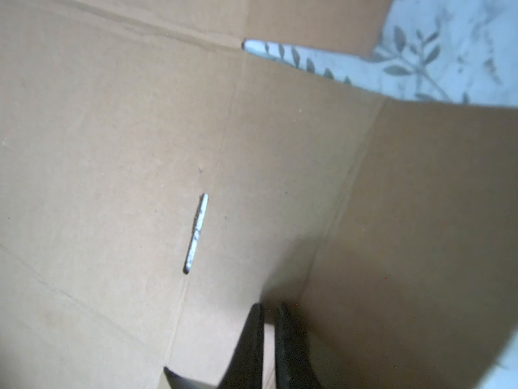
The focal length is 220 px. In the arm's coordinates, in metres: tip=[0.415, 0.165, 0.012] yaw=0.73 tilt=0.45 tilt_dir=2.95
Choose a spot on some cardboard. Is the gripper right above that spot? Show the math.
Cardboard: pixel (405, 217)
Going straight down, the gripper lands at: (273, 314)
Error right in the image: about 0.048 m
Error up in the image: about 0.044 m
Image right, in the arm's axes = (cos(yaw), sin(yaw)) = (cos(0.73), sin(0.73)) = (0.745, 0.667)
Image up, in the arm's axes = (-sin(yaw), cos(yaw)) = (-0.667, 0.745)
Move = error right * image right + error up * image up = 0.048 * (0.745, 0.667) + 0.044 * (-0.667, 0.745) = (0.006, 0.065) m
New position = tip + move = (0.415, 0.165) + (0.006, 0.065) = (0.421, 0.230) m
Length of the move = sqrt(0.006^2 + 0.065^2) = 0.065 m
Lined up (within 0.02 m)? 0.065 >= 0.02, so no
